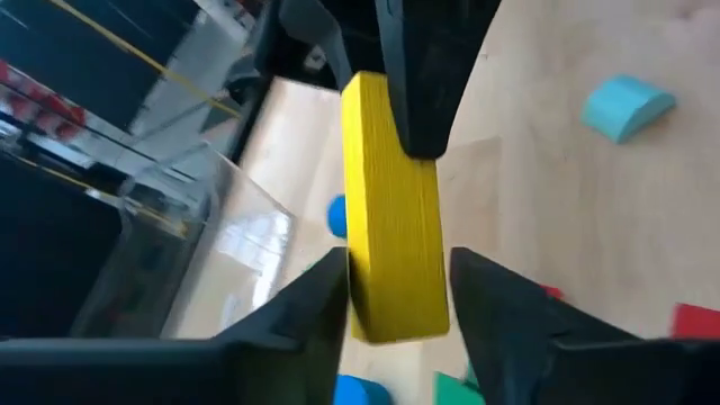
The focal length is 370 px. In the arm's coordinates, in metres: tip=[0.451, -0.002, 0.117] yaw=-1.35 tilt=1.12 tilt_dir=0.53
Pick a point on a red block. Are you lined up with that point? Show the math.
Red block: at (695, 320)
Spot straight below the gripper: (396, 269)
Error right in the image ~ 0.082 m
Error up in the image ~ 0.004 m
Image right, in the arm's axes = (cos(yaw), sin(yaw)) = (cos(-1.35), sin(-1.35)) = (0.219, -0.976)
Image up, in the arm's axes = (-sin(yaw), cos(yaw)) = (0.976, 0.219)
Move = error right * image right + error up * image up = 0.082 * (0.219, -0.976) + 0.004 * (0.976, 0.219) = (0.022, -0.079) m
Goal = tip + move = (0.451, -0.002) + (0.022, -0.079) = (0.473, -0.081) m
Length of the move = sqrt(0.022**2 + (-0.079)**2) = 0.082 m
Lined up (within 0.02 m)? 0.082 >= 0.02, so no
